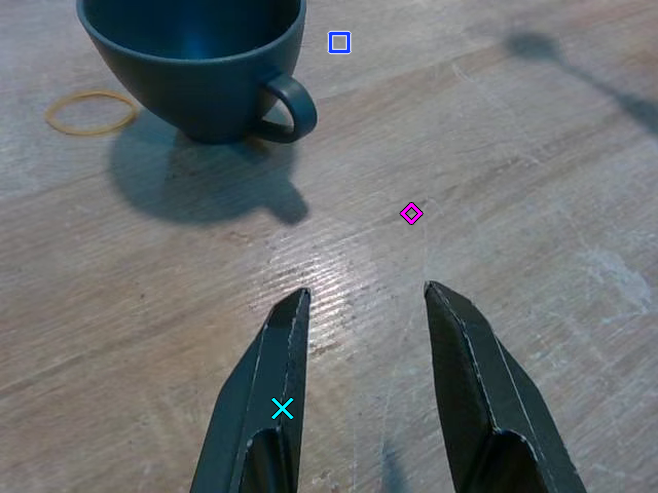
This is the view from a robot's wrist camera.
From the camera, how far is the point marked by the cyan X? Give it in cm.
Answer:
approximately 6.8cm
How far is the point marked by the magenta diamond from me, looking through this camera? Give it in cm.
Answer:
approximately 20.4cm
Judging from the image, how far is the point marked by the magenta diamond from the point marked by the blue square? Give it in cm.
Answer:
approximately 14.2cm
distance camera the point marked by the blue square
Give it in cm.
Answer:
approximately 27.5cm
